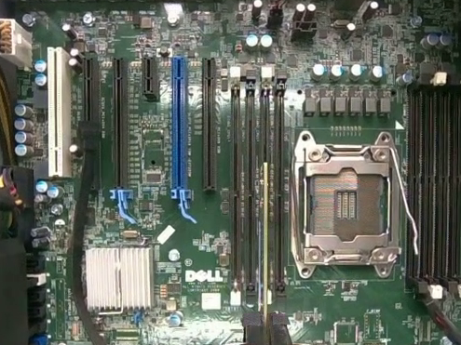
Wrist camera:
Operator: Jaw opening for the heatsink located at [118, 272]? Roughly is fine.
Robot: 5 cm
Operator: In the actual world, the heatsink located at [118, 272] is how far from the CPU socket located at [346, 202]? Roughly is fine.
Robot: 17 cm
